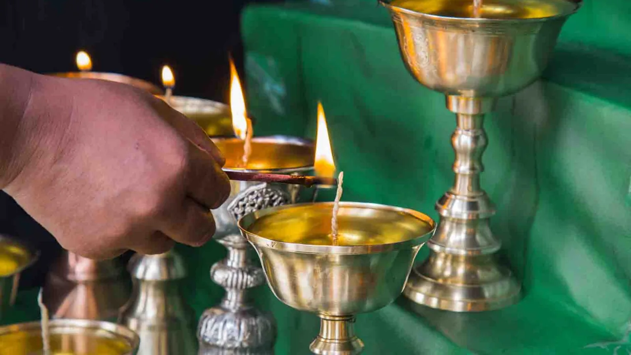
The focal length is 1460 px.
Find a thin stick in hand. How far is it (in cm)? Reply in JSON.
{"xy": [281, 178], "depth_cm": 57.9}
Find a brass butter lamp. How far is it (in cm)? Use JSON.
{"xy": [108, 77], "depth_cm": 86.5}
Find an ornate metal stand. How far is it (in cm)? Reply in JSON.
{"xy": [241, 257], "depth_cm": 71.9}
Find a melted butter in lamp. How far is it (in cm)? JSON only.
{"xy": [347, 226], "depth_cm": 63.2}
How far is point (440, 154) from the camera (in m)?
0.785
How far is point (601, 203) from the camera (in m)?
0.669
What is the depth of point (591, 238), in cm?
68.1
